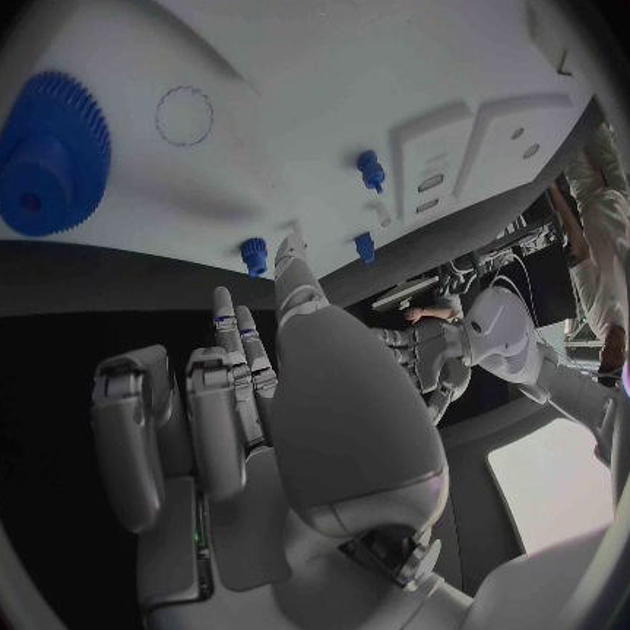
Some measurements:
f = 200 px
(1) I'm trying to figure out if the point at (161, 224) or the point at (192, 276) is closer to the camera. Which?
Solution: point at (161, 224)
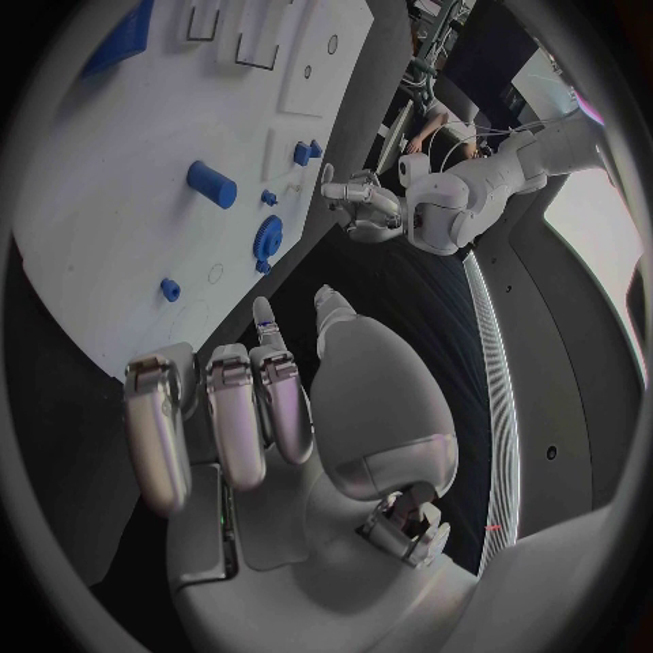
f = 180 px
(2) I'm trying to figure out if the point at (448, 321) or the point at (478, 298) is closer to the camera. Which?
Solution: point at (448, 321)
